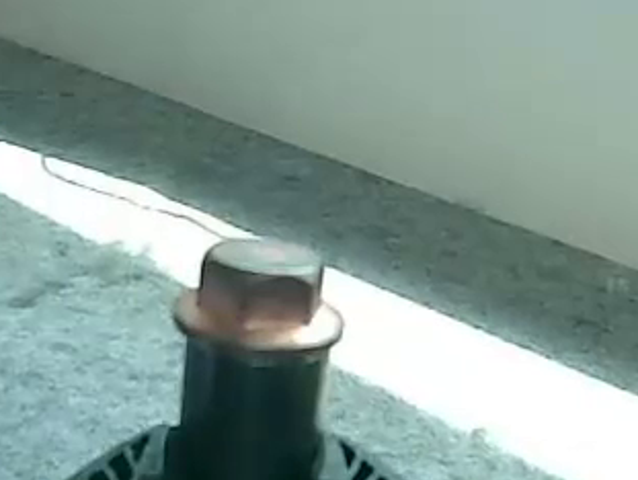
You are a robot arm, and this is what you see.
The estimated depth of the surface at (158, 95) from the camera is 59.6 cm.
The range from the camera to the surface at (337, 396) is 35.1 cm.
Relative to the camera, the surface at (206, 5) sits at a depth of 55.9 cm.
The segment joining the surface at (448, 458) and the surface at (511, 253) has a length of 16.8 cm.
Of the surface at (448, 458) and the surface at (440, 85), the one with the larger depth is the surface at (440, 85).
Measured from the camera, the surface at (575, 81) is 46.1 cm away.
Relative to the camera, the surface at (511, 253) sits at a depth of 47.2 cm.
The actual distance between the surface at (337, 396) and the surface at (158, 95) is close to 30.9 cm.
